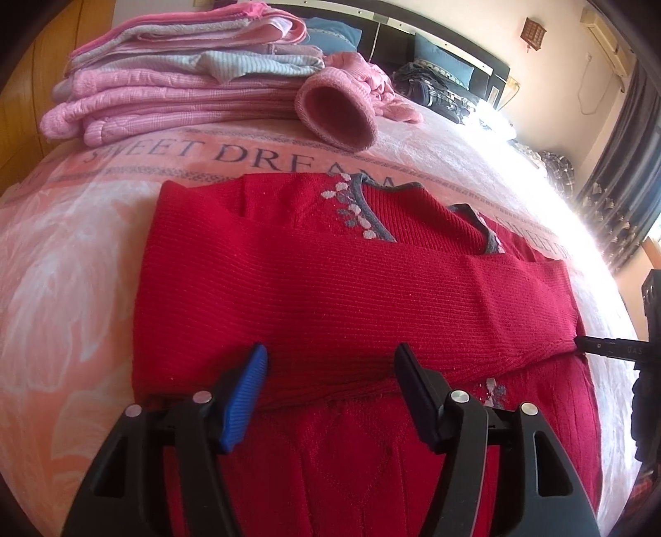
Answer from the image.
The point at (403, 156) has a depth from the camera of 0.34 m.
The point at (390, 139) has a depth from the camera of 0.38 m.
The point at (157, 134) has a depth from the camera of 0.23 m.
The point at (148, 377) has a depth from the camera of 0.09 m.
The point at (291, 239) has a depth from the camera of 0.17 m.
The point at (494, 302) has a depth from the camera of 0.17 m.
